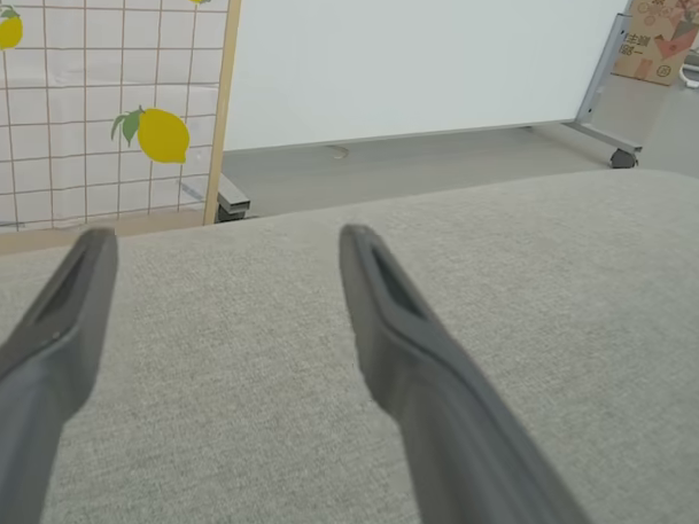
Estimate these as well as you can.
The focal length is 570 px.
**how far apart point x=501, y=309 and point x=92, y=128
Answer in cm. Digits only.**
60.5

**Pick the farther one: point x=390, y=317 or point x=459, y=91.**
point x=459, y=91

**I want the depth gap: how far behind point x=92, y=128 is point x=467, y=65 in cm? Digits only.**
61.1

